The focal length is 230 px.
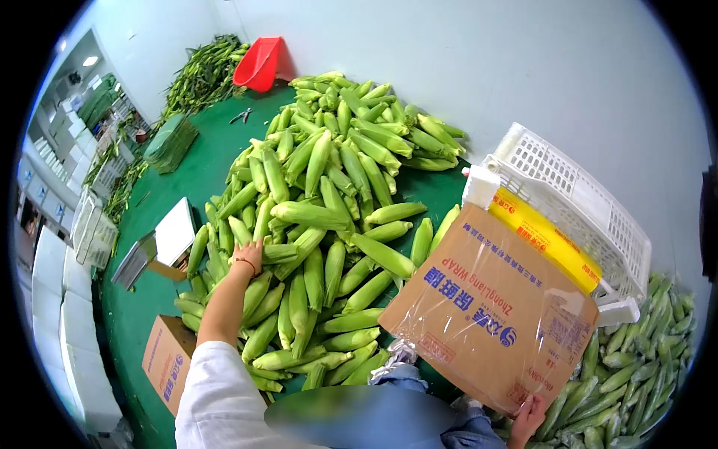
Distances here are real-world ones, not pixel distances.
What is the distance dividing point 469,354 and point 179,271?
42.27 inches

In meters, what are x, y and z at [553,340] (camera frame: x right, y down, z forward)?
(0.416, 0.258, 0.337)

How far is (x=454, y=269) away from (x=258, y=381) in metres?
0.674

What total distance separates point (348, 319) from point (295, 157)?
536 mm

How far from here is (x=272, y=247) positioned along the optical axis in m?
0.599

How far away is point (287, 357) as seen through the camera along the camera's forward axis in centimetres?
54.5

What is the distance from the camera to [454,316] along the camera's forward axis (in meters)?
0.401

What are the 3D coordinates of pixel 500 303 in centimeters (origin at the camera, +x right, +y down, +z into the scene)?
(27.5, 16.2, 39.9)

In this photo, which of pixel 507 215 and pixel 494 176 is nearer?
pixel 494 176

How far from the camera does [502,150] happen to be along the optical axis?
40.4 cm

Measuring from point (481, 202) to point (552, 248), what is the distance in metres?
0.234

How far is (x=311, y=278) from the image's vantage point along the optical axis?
0.649 meters

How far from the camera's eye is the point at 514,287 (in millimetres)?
406

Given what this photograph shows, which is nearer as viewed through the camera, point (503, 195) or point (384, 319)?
point (384, 319)

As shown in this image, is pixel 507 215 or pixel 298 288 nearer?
pixel 507 215

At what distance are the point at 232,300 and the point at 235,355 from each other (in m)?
0.136

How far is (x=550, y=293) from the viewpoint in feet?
1.258

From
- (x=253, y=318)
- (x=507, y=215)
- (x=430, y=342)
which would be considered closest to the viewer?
(x=430, y=342)

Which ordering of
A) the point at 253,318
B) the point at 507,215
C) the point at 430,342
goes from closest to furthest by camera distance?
1. the point at 430,342
2. the point at 507,215
3. the point at 253,318

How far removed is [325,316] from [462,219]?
468mm

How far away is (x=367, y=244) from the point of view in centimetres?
67.7

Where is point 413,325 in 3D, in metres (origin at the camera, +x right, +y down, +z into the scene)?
(0.089, 0.191, 0.403)

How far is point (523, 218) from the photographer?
48.3cm
